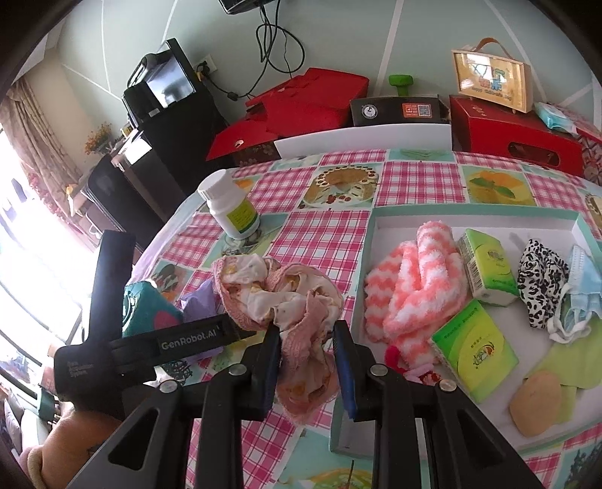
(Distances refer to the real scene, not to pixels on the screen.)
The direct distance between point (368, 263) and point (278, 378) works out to 14 cm.
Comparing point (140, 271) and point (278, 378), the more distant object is point (140, 271).
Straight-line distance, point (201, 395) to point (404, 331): 14 cm.
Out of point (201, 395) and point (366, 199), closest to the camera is point (201, 395).
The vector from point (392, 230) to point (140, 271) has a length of 49 cm.
